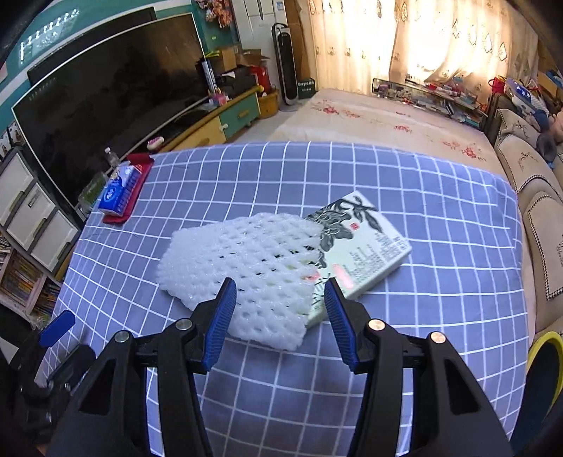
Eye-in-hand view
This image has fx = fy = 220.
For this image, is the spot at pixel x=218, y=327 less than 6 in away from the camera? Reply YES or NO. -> YES
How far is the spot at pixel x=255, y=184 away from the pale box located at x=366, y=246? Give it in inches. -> 5
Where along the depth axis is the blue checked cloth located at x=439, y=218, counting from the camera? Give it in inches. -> 7
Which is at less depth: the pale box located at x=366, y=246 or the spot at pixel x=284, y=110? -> pale box located at x=366, y=246
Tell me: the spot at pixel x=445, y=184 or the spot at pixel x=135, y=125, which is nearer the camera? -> spot at pixel x=445, y=184
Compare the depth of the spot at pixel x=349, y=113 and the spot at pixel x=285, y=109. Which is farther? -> spot at pixel x=285, y=109
